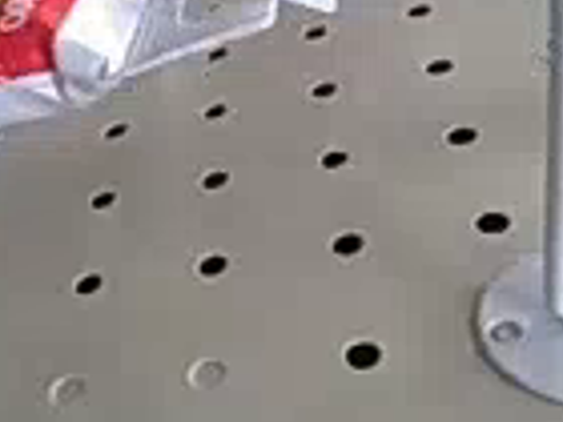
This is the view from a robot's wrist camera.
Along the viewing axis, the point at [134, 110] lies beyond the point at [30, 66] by 140 millimetres.
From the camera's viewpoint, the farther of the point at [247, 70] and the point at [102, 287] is the point at [247, 70].
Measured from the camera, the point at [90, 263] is 201 millimetres away.
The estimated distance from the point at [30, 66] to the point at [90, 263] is 101 millimetres.
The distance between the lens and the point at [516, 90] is 217 millimetres.
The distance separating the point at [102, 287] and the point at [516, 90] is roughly 107 millimetres.
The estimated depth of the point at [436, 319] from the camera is 172 millimetres.
